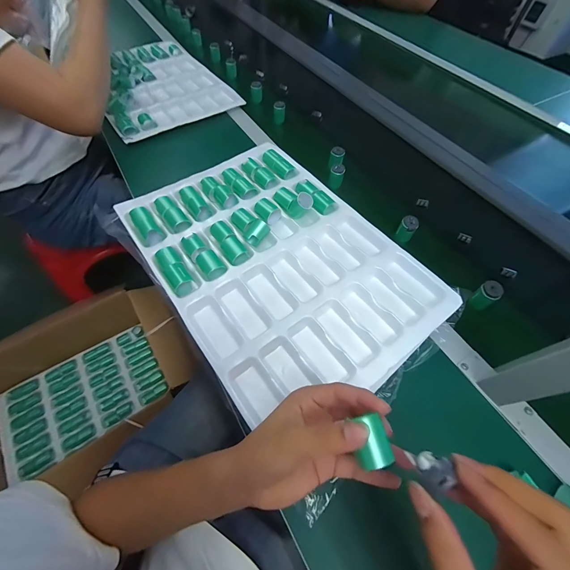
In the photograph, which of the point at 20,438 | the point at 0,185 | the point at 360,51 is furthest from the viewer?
the point at 360,51

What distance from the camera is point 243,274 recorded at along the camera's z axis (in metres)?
0.408

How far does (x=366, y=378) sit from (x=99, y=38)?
2.608ft

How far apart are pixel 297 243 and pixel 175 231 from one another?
19.3 cm

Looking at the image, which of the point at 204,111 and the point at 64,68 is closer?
the point at 64,68

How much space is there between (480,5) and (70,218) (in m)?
2.659

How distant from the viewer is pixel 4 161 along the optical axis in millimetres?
579

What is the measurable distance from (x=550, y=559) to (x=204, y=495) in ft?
0.805

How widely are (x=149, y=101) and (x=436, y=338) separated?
32.80 inches

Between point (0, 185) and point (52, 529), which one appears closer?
point (52, 529)

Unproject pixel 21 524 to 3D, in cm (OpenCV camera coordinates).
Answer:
(-24.8, 22.5, 26.4)

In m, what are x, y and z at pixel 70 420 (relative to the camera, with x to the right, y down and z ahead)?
(-0.621, 0.393, 0.813)

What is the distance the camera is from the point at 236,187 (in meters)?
0.487

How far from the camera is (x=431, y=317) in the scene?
0.367 meters

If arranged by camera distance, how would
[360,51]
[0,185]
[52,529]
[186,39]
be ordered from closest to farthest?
[52,529]
[0,185]
[186,39]
[360,51]

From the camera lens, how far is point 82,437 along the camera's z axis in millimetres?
789

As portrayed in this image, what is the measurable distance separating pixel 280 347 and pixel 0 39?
2.086 ft

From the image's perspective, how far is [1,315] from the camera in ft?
4.415

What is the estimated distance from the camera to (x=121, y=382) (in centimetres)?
86.8

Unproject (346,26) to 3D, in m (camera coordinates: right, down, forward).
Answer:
(0.311, -1.316, 1.430)

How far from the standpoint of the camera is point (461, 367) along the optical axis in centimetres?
39.7

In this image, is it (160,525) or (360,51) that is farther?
(360,51)

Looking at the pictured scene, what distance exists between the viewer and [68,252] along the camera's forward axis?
0.794 metres
